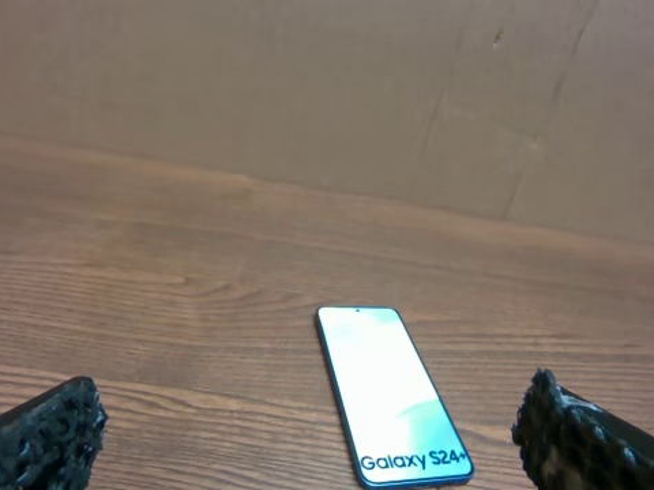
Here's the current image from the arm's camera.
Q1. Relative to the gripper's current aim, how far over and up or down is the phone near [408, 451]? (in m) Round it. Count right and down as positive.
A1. [0.06, 0.16]

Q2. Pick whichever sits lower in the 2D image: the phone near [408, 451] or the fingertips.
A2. the phone near [408, 451]

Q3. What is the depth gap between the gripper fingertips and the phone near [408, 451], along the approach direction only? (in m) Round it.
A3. 0.12

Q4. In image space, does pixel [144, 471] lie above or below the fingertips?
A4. below

